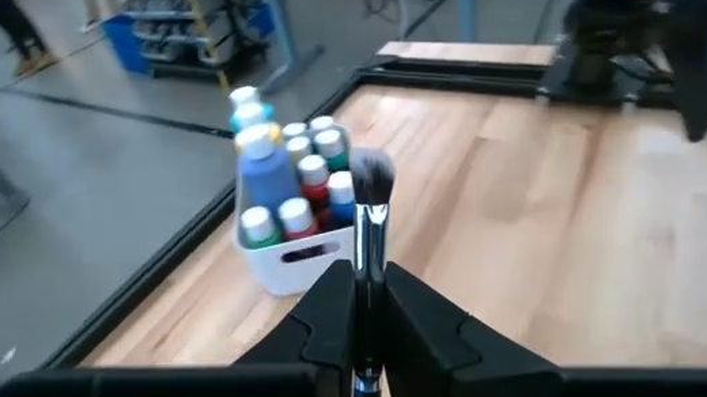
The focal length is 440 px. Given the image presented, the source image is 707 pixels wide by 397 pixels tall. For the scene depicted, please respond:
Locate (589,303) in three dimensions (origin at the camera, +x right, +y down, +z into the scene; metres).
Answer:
(0.209, 0.094, 0.401)

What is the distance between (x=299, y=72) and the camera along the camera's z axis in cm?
304.8

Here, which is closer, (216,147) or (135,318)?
(135,318)

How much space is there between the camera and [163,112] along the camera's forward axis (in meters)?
2.94

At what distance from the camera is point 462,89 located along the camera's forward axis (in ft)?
2.40

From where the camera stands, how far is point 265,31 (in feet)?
10.91

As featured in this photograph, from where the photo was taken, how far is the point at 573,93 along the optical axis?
632 mm

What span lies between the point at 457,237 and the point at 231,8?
2.97 meters

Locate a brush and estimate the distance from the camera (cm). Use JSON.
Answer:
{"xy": [373, 181], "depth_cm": 9.4}

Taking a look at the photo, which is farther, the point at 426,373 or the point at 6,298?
the point at 6,298

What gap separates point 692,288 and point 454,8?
334.1 centimetres

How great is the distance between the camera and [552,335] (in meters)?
0.38

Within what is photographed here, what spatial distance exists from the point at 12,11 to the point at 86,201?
2.83 m

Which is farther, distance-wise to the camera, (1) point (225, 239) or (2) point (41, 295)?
(2) point (41, 295)

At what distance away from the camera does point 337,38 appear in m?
3.40

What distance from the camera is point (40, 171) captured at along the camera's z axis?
8.466ft

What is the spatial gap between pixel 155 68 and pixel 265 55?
36.14 inches

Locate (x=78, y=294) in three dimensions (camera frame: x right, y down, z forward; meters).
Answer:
(-1.127, 0.392, 1.715)
